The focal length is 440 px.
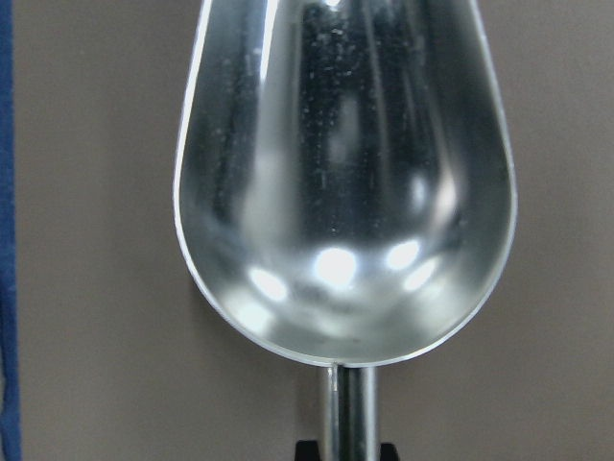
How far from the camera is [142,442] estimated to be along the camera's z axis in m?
0.183

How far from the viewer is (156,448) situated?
0.183 m

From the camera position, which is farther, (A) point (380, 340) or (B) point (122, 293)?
(B) point (122, 293)

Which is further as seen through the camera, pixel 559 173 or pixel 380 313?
pixel 559 173

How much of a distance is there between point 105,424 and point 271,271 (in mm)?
101

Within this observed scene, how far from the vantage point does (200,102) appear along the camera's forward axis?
6.14 inches

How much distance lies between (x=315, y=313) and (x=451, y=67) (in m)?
0.098

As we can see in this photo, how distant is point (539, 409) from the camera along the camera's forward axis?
0.186 metres

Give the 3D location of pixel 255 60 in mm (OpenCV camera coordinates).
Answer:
(-18, -58, 153)

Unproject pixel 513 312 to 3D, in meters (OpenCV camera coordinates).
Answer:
(0.083, 0.034, 0.180)

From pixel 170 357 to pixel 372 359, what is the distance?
0.295 ft

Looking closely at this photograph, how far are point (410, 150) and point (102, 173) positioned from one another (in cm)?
11.4

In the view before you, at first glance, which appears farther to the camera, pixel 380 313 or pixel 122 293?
pixel 122 293

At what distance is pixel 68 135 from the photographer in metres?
0.165

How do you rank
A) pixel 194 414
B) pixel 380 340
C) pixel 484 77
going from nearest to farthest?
pixel 380 340
pixel 484 77
pixel 194 414

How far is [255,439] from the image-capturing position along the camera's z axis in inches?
7.24

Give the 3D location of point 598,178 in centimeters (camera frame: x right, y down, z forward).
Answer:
(11.4, -2.0, 17.4)

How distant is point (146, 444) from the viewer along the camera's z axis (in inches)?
7.20

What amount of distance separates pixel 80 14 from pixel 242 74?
0.064 meters

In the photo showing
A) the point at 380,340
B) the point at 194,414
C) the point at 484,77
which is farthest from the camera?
the point at 194,414

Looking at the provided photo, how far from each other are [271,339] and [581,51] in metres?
0.156

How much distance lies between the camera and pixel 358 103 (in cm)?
15.3

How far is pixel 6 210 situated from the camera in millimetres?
168
